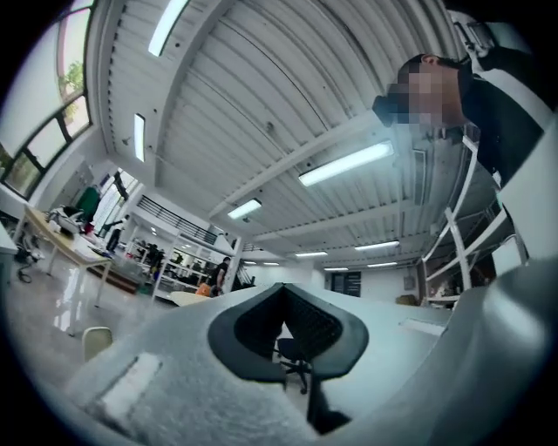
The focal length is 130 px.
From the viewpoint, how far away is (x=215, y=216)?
4225mm

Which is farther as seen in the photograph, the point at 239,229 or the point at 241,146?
the point at 239,229

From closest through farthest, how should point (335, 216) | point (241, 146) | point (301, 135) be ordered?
point (301, 135)
point (241, 146)
point (335, 216)

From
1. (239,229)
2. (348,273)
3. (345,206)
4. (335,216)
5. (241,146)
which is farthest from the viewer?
(348,273)

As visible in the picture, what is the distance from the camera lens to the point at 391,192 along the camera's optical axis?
2.018 m

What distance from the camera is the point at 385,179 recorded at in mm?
1845

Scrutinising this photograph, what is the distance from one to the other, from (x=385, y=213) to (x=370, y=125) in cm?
190.5

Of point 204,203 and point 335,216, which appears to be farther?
point 204,203

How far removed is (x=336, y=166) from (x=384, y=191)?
139.3cm

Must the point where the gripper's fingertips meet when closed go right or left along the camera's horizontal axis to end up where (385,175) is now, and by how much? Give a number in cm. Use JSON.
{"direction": "right", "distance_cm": 170.9}

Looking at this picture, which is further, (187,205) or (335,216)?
(187,205)

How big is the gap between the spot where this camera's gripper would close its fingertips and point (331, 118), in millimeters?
1833

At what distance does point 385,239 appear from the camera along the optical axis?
356.1cm

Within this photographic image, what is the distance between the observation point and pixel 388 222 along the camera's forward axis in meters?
2.776

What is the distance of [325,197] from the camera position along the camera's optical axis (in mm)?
2548

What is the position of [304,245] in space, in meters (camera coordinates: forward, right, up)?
(5.007, 0.905, -0.995)

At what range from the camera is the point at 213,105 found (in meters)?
1.319

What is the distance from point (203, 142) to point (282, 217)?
2.488 m

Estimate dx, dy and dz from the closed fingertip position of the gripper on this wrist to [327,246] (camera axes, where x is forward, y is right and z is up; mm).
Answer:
(4615, 1711, -939)

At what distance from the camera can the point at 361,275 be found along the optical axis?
549.0cm

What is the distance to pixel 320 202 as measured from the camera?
8.909ft

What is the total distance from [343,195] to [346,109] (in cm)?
155.2

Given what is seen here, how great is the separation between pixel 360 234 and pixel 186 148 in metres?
4.770

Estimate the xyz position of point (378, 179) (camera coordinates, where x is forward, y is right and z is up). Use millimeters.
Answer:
(1873, 1639, 686)

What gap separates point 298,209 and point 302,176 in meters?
1.414

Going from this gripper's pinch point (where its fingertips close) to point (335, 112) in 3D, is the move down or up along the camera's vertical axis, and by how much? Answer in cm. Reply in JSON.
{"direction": "up", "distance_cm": 130.6}

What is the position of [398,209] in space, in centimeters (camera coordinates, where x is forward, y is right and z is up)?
(211.8, 232.1, 20.2)
